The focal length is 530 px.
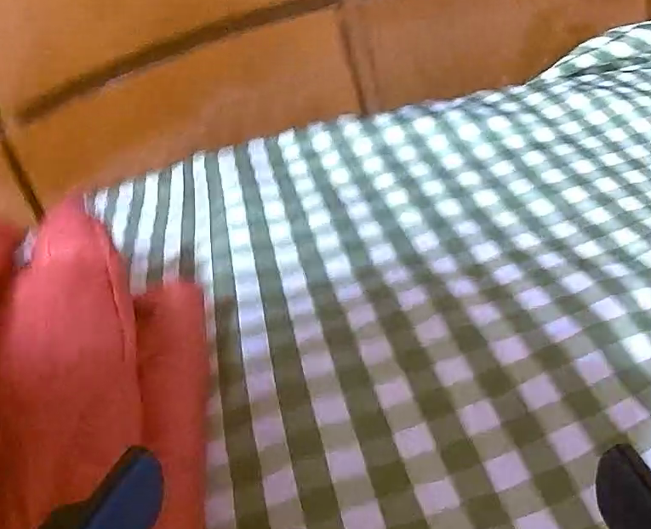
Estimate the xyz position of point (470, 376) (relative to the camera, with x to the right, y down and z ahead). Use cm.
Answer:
(6.8, 5.2, 23.7)

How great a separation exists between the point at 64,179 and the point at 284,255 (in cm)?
34.1

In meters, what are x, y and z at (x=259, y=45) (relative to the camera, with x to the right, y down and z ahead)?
(-0.072, -0.230, 0.518)

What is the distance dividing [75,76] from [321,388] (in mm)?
441

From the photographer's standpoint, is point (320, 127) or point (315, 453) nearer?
point (315, 453)

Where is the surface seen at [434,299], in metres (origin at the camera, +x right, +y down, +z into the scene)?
(0.061, 0.019, 0.290)

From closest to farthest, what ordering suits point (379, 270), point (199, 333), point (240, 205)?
point (199, 333) → point (379, 270) → point (240, 205)

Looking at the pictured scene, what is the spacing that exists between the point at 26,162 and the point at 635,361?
0.594m

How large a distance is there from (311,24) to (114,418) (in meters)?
0.451

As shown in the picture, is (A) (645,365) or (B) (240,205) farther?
(B) (240,205)

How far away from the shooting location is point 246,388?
0.259 m

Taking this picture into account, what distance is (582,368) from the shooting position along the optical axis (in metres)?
0.225

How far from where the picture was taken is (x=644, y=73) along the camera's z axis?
0.484 meters

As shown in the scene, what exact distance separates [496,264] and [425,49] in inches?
13.31

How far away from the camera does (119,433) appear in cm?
19.8

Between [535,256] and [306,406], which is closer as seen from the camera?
[306,406]

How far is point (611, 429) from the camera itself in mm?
192

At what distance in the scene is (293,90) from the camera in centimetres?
54.8

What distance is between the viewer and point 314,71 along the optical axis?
1.776ft

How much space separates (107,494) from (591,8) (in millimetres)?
699

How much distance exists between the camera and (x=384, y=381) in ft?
0.811

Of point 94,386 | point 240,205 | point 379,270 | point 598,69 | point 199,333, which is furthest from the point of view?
point 598,69

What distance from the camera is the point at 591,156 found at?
0.401m
